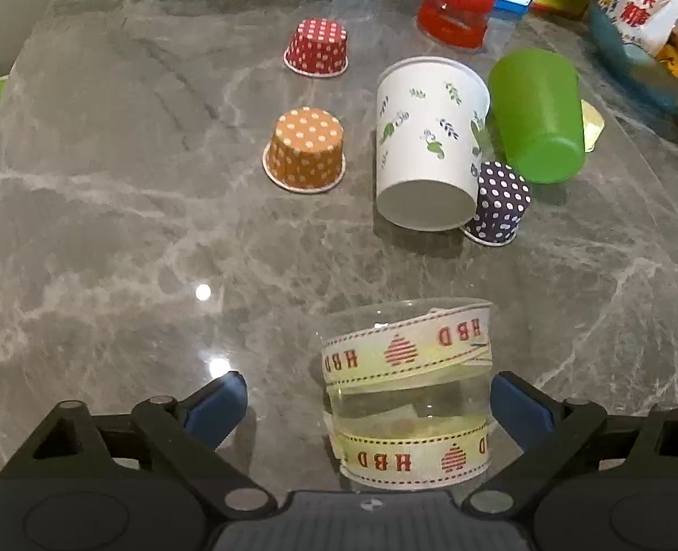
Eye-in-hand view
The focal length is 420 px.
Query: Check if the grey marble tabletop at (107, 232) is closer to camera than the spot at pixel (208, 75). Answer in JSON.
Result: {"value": true}
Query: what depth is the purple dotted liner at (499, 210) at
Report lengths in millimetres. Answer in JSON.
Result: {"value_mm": 218}
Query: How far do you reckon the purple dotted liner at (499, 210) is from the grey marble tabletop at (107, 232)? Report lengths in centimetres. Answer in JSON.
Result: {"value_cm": 21.6}
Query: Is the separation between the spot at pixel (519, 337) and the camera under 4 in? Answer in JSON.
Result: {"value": false}
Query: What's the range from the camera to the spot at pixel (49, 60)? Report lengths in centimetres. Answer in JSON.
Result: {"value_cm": 25.5}
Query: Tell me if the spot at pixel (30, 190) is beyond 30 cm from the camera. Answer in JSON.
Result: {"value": false}
